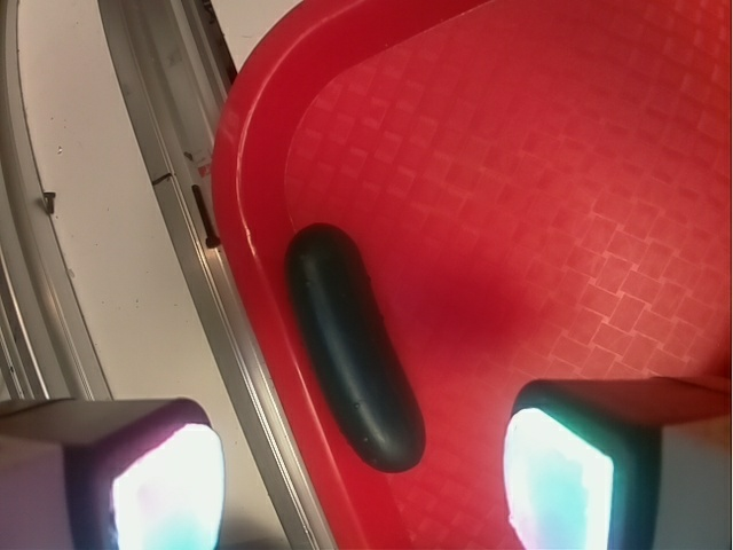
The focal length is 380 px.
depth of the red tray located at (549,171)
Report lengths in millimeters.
Approximately 105 millimeters
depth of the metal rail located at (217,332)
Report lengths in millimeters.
Approximately 137 millimeters
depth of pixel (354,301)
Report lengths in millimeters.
Approximately 102 millimeters
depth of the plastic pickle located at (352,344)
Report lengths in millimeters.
Approximately 100 millimeters
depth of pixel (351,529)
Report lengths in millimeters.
Approximately 114 millimeters
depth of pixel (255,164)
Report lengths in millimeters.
Approximately 113 millimeters
